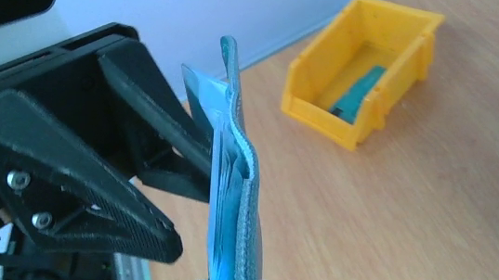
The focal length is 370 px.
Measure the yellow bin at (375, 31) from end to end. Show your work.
Real span ≈ 18.5 cm
Edge pixels: (311, 126), (411, 8)
Apparent span = √((411 − 311)² + (126 − 8)²) = 155 px
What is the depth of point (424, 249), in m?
0.375
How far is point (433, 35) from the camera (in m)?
0.414
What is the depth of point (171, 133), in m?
0.133
